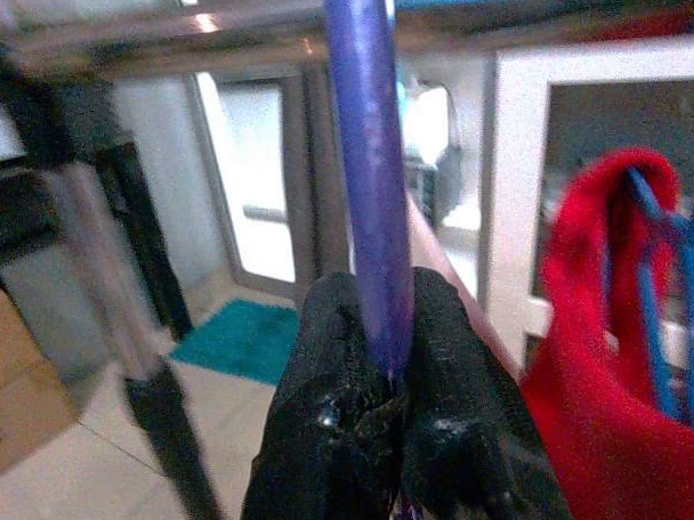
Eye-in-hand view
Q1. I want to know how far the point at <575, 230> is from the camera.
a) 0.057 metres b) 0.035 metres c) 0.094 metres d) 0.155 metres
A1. d)

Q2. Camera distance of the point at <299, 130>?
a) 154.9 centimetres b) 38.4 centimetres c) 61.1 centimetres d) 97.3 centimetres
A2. d)

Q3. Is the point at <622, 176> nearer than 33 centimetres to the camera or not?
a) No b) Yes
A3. b)

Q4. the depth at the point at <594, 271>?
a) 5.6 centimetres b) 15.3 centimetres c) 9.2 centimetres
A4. b)

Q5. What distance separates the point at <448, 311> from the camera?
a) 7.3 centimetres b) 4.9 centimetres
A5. a)

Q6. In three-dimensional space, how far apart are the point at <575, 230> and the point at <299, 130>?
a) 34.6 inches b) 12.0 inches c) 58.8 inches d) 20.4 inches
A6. a)

